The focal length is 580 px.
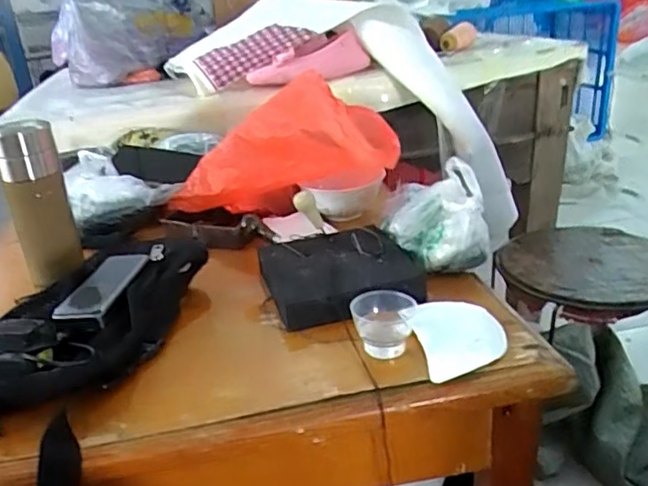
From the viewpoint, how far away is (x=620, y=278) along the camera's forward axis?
88.1 cm

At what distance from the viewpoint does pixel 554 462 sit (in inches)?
43.20

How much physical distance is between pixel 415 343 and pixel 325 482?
0.142m

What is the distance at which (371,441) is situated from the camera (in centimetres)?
47.5

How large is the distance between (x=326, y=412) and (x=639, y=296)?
58.8 centimetres

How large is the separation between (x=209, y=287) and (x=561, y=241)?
640 millimetres

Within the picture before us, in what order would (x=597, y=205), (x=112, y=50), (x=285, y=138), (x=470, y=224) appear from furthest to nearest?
(x=597, y=205)
(x=112, y=50)
(x=285, y=138)
(x=470, y=224)

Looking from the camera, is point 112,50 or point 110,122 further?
point 112,50

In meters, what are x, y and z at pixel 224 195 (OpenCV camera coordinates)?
(-0.133, -0.063, 0.760)

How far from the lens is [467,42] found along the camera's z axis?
1.193m

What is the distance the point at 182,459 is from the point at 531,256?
2.254ft

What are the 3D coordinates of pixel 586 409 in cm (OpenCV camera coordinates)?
(47.3, 30.1, 107.4)

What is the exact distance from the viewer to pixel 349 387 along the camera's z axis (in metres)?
0.475

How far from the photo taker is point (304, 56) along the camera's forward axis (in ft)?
3.331

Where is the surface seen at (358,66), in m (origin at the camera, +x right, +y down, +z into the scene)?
(0.062, -0.318, 1.045)

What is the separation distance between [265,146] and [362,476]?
40.2 centimetres

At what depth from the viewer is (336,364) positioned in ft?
1.645

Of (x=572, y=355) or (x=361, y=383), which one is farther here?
(x=572, y=355)

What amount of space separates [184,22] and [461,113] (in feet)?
2.192

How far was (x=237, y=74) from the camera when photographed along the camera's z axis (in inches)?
42.54

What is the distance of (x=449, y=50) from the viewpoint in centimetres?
114.9

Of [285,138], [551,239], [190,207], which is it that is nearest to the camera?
[285,138]

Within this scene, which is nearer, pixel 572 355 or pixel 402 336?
pixel 402 336
